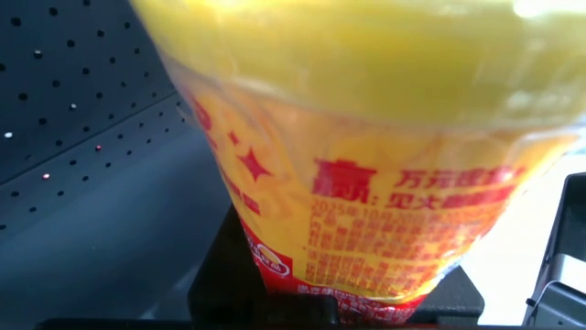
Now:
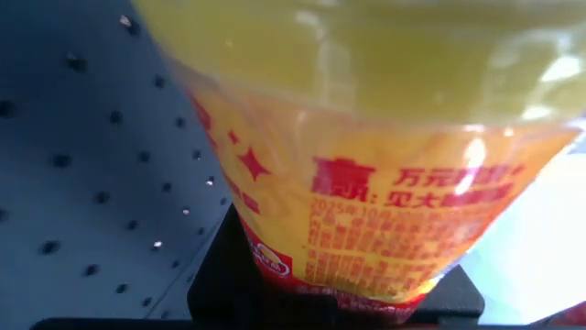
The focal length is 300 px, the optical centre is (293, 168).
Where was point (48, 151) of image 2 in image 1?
out of view
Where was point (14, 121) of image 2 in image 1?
out of view
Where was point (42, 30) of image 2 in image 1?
out of view
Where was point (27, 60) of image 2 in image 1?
out of view
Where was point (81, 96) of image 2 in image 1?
out of view
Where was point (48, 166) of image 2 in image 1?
out of view
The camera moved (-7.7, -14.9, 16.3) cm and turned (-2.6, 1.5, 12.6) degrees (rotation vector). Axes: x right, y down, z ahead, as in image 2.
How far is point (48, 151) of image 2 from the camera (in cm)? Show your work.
Match in image 1: out of view, so can't triangulate
Depth ≈ 10.0 cm
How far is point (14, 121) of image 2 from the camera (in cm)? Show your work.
Match in image 1: out of view, so can't triangulate
Depth ≈ 8.9 cm
